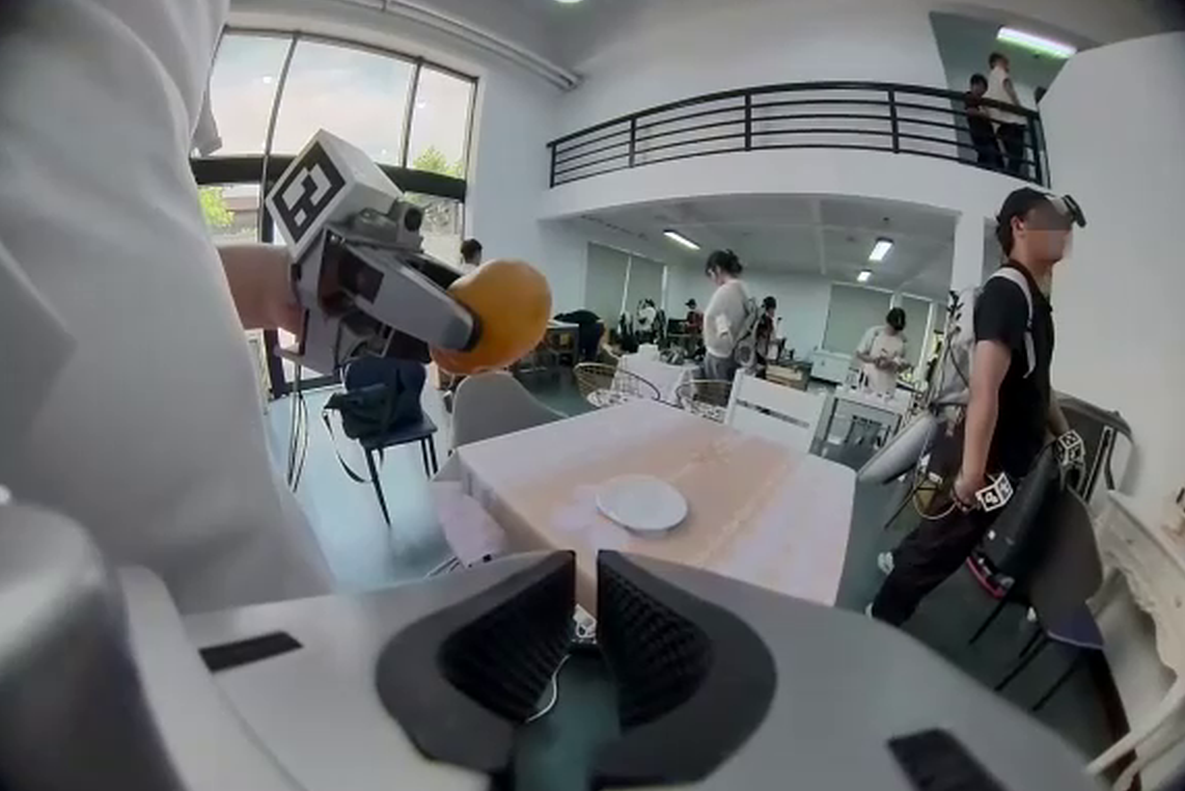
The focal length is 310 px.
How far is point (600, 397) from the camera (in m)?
2.05
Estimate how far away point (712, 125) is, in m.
2.73
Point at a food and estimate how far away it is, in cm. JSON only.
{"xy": [497, 316], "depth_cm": 17.6}
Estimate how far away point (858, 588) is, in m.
1.13
